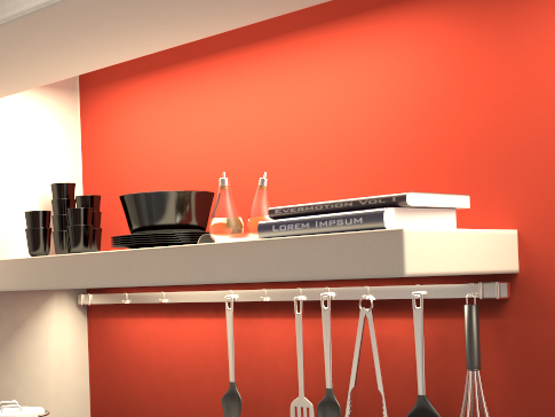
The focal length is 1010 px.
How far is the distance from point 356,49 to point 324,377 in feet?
2.41

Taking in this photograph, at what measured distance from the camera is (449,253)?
1840 mm

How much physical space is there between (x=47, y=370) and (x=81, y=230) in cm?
51

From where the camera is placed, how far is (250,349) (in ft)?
8.13

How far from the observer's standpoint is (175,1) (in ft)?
5.98

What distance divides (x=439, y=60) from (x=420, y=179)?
0.24 m

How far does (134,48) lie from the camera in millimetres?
2156

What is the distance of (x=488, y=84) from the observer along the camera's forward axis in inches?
81.7

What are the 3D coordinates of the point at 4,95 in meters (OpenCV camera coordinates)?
(-0.70, -0.29, 2.58)

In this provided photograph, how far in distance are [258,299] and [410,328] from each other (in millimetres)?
405

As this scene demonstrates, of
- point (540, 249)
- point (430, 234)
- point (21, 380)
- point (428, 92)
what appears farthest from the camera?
point (21, 380)

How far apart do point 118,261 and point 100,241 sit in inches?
18.3

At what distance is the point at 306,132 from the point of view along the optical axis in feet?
7.81

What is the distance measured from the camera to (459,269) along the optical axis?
186cm

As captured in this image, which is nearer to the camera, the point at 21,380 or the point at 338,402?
the point at 338,402

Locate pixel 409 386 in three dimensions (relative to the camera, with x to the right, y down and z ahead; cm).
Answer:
(28, 38, 217)

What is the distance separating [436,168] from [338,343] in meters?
0.45

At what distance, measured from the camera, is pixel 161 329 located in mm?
2697

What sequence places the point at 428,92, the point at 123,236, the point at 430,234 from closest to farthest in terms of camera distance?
the point at 430,234
the point at 428,92
the point at 123,236

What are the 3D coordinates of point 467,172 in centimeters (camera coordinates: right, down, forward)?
(38, -7, 210)

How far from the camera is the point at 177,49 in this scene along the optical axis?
8.79ft

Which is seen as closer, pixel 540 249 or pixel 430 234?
pixel 430 234
